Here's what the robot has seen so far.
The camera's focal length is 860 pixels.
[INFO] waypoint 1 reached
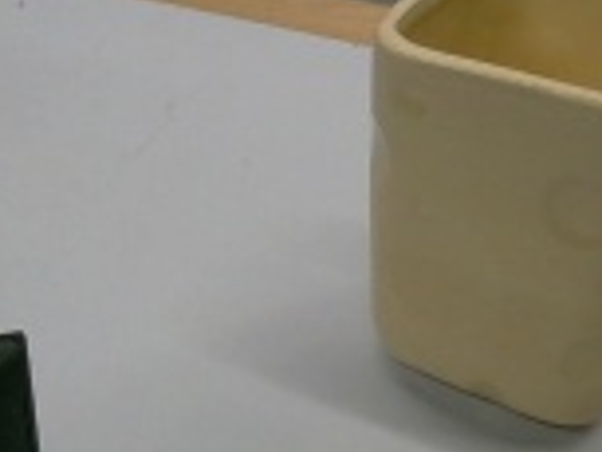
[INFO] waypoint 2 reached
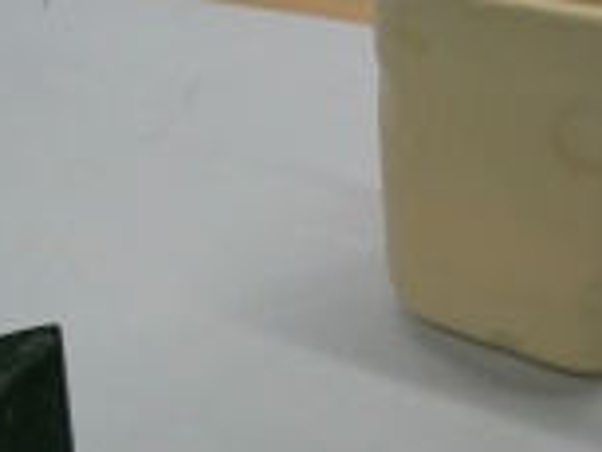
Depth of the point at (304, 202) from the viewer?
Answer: 33 centimetres
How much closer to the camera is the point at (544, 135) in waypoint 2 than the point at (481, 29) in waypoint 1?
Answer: 6 centimetres
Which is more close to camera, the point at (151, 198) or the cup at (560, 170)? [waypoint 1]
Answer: the cup at (560, 170)
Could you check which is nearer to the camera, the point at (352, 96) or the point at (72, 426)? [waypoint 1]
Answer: the point at (72, 426)
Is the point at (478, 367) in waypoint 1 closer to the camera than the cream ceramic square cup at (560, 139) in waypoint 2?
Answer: no
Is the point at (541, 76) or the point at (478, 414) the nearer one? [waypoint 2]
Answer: the point at (541, 76)
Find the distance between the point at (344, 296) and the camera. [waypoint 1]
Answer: 30 centimetres
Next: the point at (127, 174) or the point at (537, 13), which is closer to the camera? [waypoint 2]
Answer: the point at (537, 13)
